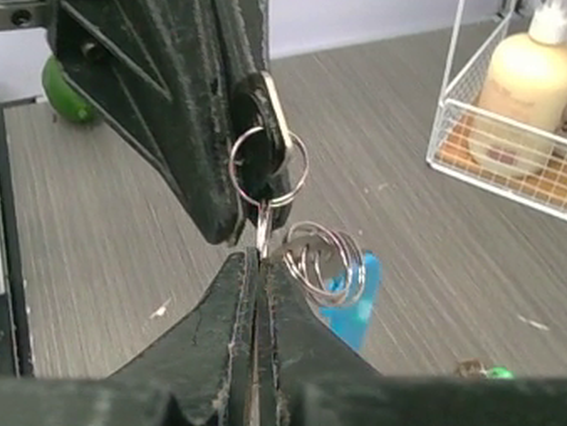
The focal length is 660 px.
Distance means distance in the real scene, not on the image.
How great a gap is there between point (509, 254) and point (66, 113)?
0.44 metres

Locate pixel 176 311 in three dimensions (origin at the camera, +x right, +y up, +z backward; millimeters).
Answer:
(-83, -76, -513)

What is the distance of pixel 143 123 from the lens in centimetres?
18.6

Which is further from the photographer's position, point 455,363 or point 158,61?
point 455,363

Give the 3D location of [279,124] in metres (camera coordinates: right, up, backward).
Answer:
(-0.001, 0.021, -0.156)

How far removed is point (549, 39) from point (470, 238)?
179 millimetres

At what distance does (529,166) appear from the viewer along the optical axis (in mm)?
606

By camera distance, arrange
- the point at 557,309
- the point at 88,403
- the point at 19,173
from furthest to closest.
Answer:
the point at 19,173 → the point at 557,309 → the point at 88,403

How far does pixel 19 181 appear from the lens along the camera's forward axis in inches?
24.10

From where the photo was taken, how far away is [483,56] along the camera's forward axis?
2.256 ft

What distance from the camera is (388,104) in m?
0.72

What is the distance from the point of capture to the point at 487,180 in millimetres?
627

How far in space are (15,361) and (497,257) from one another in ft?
1.30

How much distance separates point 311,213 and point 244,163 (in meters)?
0.43

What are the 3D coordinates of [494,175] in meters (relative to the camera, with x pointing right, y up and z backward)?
(0.198, 0.036, -0.622)

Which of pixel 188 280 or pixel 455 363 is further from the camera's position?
pixel 188 280

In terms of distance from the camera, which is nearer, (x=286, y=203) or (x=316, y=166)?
(x=286, y=203)

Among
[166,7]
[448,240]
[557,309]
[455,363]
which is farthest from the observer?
[448,240]

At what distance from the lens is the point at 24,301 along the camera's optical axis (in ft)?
1.70

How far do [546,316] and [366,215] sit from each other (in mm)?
170

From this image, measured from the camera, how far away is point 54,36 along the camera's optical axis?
0.19 m

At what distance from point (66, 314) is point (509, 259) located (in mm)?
367

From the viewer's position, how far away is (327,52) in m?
0.79
